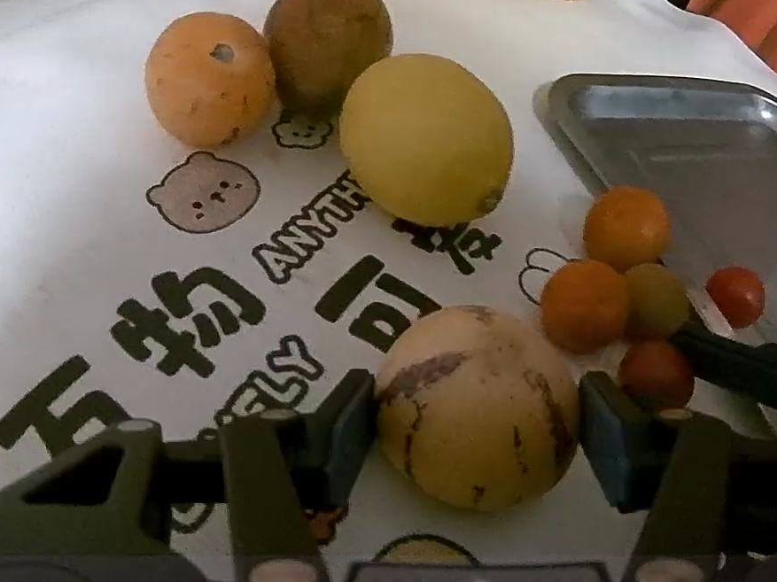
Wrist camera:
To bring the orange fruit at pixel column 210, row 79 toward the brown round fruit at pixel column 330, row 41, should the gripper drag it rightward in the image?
Yes
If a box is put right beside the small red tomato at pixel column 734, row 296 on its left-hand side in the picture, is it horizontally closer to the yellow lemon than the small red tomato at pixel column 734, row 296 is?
Yes
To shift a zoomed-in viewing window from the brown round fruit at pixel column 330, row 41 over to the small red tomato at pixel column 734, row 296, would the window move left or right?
Right
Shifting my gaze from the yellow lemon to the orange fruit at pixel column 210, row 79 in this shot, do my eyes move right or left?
Left
